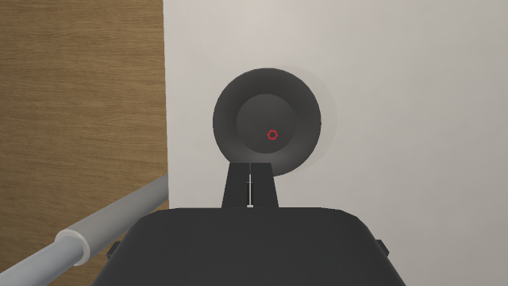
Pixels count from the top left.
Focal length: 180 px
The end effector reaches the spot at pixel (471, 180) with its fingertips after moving 353 mm right, 115 mm down and 133 mm forward.
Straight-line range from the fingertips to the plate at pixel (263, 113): 212 mm.
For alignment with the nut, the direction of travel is right.
